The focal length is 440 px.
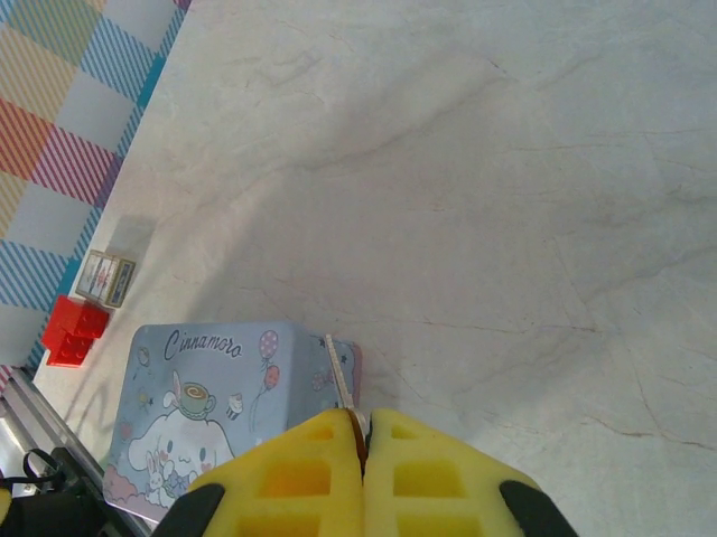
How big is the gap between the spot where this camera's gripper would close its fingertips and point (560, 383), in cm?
18.6

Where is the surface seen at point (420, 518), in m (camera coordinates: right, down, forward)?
(0.009, 0.033, 0.058)

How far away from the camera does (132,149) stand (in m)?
0.617

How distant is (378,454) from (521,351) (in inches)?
8.15

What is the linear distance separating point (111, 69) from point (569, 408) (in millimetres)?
739

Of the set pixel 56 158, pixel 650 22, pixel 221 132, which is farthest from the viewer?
pixel 56 158

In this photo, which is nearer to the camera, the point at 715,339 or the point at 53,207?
the point at 715,339

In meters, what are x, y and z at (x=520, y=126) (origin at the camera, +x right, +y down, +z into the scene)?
(0.112, -0.096, 0.294)

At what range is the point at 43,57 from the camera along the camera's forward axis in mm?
590

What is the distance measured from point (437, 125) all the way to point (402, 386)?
193 mm

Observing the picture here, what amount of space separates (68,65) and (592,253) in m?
0.705

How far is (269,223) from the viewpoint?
409mm

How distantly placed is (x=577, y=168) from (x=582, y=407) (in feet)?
0.459

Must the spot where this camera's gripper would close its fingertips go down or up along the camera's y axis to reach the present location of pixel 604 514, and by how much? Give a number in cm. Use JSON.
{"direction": "down", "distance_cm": 8.4}

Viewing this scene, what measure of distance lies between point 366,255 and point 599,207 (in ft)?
0.521

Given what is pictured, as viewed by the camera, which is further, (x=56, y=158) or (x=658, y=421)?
(x=56, y=158)

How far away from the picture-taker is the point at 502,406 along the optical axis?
25.3 centimetres

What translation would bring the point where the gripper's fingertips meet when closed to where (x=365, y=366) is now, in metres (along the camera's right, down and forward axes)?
(0.007, 0.033, 0.218)

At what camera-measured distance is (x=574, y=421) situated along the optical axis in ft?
0.757

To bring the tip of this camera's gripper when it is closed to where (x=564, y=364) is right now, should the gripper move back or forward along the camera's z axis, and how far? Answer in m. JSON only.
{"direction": "forward", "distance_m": 0.148}

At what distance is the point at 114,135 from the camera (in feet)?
2.222

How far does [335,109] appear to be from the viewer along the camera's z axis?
0.402 meters

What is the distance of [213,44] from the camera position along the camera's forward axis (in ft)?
1.866

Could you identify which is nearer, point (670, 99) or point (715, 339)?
point (715, 339)

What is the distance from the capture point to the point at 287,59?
46.5cm

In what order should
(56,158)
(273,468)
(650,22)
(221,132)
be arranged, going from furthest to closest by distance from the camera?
(56,158) → (221,132) → (650,22) → (273,468)

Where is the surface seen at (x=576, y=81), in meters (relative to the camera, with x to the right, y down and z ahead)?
(0.144, -0.122, 0.281)
